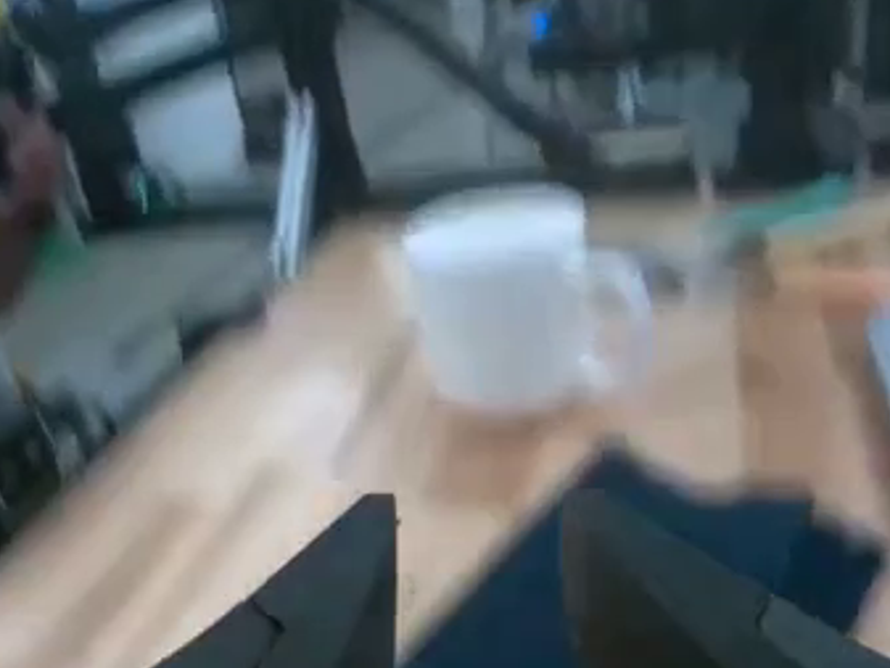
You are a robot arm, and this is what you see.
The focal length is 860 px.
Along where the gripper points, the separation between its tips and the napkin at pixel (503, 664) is 129 mm.
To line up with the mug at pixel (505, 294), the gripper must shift right.
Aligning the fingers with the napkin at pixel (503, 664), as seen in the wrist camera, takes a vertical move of 127 mm down.
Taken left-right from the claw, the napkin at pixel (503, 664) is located 23 mm right.
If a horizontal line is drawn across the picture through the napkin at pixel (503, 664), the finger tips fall above it.
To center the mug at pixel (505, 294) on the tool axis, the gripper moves 36 mm right and 40 mm down.
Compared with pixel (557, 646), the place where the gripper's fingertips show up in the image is higher.
